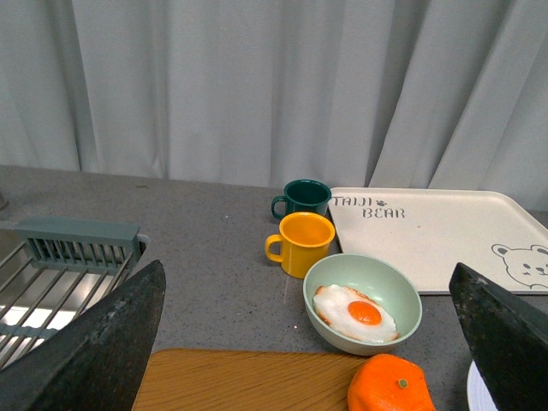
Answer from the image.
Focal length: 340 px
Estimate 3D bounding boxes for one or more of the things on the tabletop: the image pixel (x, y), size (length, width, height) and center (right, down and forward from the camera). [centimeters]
light green bowl: [373, 277]; [12.8, 12.7, 5.3]; [10.2, 12.5, 40.5] cm

